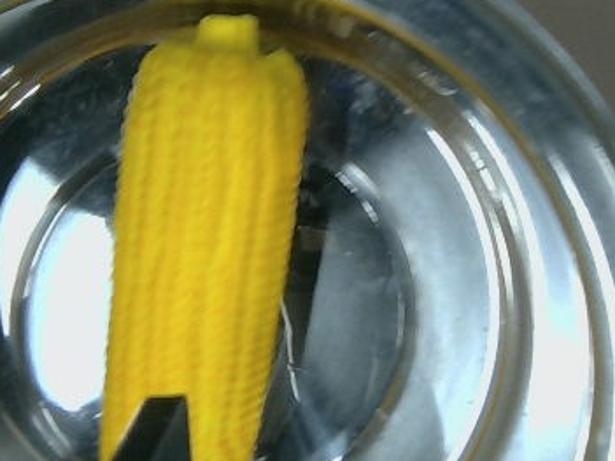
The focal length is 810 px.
The corn at (214, 130) is located 0.10 meters from the end effector's fingertips.
